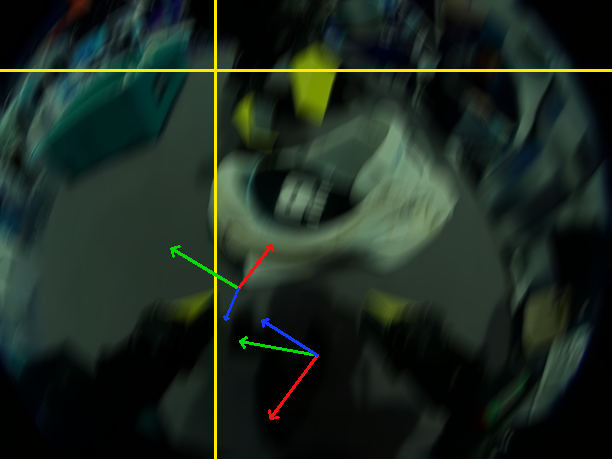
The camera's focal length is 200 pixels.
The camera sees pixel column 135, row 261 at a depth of 193 millimeters.
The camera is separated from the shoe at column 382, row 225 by 152 millimeters.
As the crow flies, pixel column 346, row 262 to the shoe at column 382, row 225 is 80 millimeters.
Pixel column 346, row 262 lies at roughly 220 millimeters from the camera.
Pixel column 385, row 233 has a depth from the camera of 163 millimeters.
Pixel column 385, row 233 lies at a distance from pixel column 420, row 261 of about 110 millimeters.
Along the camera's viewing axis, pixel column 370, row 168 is 112 millimeters out.
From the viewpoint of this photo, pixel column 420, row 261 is 226 millimeters away.
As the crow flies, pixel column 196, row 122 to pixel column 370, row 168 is 339 millimeters.
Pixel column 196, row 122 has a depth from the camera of 300 millimeters.
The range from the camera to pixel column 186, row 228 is 219 millimeters.
